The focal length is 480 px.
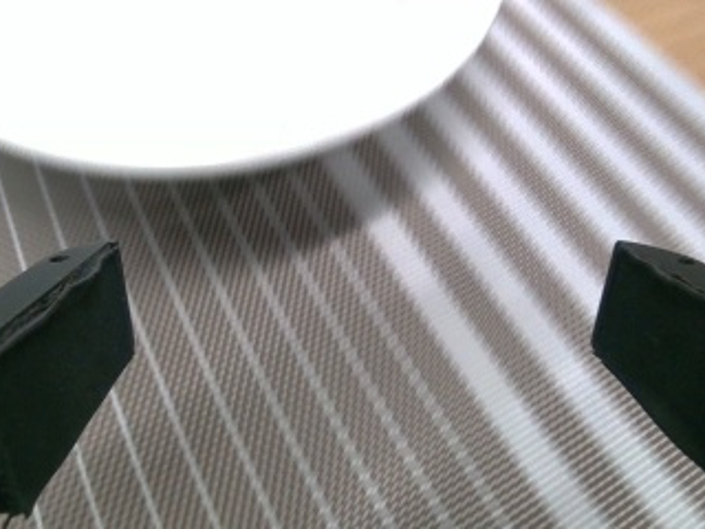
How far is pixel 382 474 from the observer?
126mm

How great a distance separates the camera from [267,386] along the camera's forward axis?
0.439 ft

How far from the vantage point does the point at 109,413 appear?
0.420 ft

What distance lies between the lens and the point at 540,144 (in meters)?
0.179

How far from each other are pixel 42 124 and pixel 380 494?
135mm

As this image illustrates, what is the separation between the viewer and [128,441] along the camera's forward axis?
0.411 feet

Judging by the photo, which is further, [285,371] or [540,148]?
[540,148]

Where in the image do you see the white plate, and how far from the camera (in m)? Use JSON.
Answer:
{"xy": [186, 76], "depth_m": 0.175}

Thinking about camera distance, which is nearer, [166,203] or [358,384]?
[358,384]

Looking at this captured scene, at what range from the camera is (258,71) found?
6.98 inches

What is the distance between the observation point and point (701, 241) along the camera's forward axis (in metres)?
0.164

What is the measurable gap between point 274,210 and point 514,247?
0.262ft

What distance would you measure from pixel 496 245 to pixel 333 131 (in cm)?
6.6

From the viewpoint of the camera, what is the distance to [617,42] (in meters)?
0.206

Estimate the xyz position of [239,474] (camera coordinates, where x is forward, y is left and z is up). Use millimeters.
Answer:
(124, 30, -55)

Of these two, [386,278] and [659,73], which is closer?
[386,278]

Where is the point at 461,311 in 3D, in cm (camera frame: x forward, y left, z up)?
(14.7, -3.3, -1.4)

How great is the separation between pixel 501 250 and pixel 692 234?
0.219 ft
